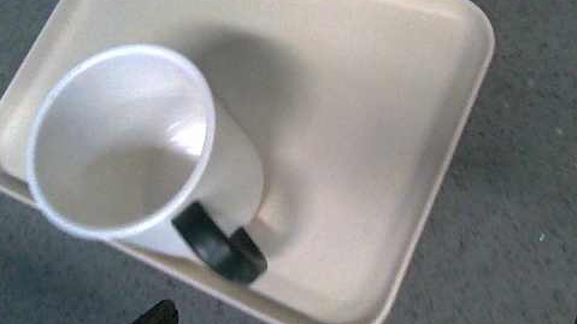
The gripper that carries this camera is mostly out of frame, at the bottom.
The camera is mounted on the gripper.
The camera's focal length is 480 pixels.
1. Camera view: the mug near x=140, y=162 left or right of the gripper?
Left
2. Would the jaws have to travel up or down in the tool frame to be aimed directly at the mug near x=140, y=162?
Down
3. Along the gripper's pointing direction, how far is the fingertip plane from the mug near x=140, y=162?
0.163 meters
